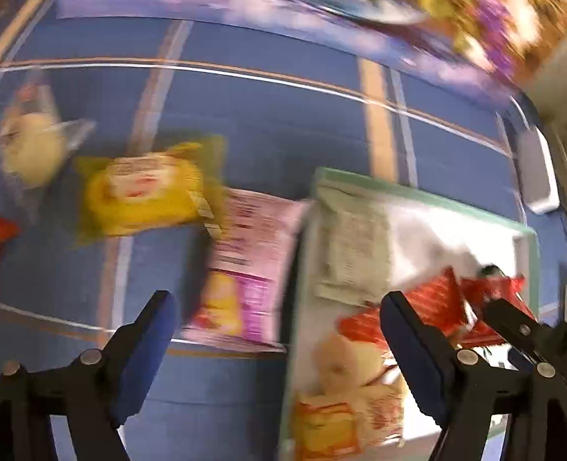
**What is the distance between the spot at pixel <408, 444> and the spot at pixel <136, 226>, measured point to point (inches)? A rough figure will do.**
11

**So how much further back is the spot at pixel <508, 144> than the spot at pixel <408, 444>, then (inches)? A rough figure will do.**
5

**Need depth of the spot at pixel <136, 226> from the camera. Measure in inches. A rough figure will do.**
7

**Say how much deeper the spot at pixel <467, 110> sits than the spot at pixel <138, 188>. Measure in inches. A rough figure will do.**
7

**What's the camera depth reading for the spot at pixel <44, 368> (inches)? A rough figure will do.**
6

